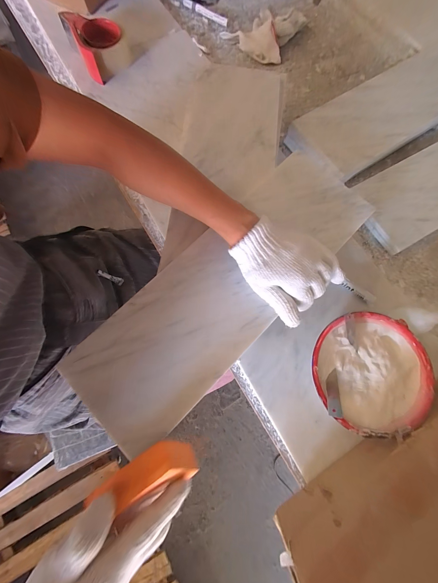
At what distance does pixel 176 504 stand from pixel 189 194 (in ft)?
1.05

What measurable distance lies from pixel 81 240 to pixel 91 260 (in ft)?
0.18

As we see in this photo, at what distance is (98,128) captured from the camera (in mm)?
247

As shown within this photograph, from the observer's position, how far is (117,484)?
0.21 meters

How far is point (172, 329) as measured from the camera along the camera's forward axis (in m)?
0.29

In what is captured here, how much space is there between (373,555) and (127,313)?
345 mm

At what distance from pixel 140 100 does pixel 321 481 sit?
0.83 metres

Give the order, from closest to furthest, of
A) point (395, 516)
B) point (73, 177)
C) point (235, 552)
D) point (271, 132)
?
point (395, 516) → point (271, 132) → point (235, 552) → point (73, 177)

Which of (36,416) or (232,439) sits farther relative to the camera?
(232,439)

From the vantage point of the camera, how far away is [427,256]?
447mm

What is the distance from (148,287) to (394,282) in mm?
434

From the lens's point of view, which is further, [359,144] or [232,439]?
[232,439]

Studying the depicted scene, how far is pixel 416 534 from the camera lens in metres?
0.20

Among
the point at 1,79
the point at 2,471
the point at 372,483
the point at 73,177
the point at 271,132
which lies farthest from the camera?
the point at 73,177

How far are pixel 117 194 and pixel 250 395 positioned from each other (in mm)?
1401

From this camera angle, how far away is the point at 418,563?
18.3 cm

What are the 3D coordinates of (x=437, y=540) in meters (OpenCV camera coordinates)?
(0.177, 0.203, 0.188)

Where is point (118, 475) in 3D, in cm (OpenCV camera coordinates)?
(-9.6, 17.5, 21.9)

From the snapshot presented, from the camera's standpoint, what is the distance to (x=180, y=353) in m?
0.29

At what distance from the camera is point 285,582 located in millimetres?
887

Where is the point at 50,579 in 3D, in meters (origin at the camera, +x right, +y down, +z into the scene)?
(-0.127, 0.218, 0.175)

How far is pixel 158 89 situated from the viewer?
539mm

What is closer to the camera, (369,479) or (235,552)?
(369,479)
